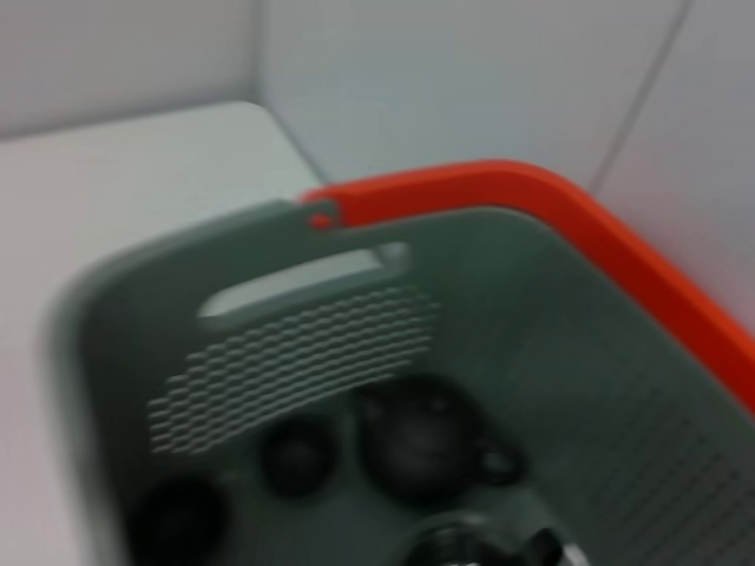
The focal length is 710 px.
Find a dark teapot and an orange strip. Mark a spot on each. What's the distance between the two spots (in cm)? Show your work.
Dark teapot: pixel (426, 415), depth ≈ 45.0 cm
Orange strip: pixel (531, 189), depth ≈ 40.8 cm
Gap in the image plane ≈ 14.8 cm
Depth gap = 45.0 - 40.8 = 4.2 cm
Straight-line distance = sqrt(gap in the image plane^2 + depth gap^2) = sqrt(14.8^2 + 4.2^2) = 15.4 cm
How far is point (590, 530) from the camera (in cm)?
44.9
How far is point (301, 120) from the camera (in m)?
0.688
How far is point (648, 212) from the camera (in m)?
0.387
